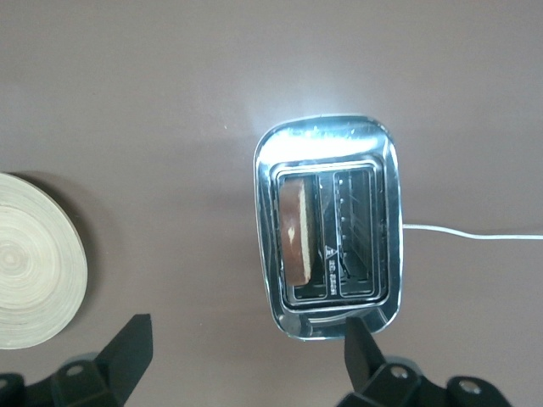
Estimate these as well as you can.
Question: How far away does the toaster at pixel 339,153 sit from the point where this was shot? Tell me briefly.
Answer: 0.339m from the camera.

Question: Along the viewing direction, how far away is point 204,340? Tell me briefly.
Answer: Approximately 0.578m.

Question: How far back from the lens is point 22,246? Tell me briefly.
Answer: Estimated at 0.551m.

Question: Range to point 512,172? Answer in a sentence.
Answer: It's about 0.514m away.

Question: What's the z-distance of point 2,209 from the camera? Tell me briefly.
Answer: 0.534m.

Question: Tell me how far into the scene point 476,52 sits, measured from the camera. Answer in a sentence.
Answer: Its depth is about 0.487m.

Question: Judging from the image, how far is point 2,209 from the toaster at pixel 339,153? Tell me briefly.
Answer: 0.554m

